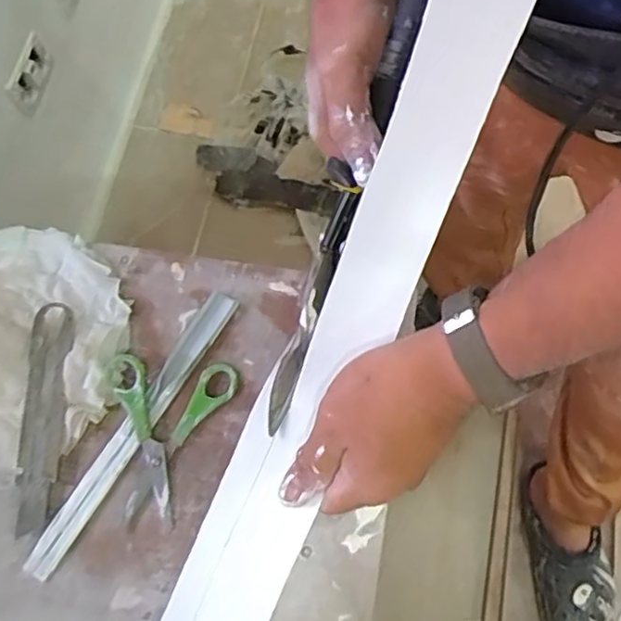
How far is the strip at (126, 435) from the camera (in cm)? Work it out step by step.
Edge pixels: (227, 295), (31, 577)
Physical size parallel to the image plane ≈ 24.4 cm
Size in the image = √((227 − 31)² + (577 − 295)²) = 343 px
Focal length ≈ 660 px
Depth = focal length × physical size / size in the image = 660 × 24.4 / 343 = 47.0 cm
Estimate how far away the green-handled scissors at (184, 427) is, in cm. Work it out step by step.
Edge pixels: (130, 353), (130, 523)
Physical size parallel to the image plane ≈ 11.8 cm
Size in the image = 523 − 353 = 170 px
Depth = focal length × physical size / size in the image = 660 × 11.8 / 170 = 45.8 cm
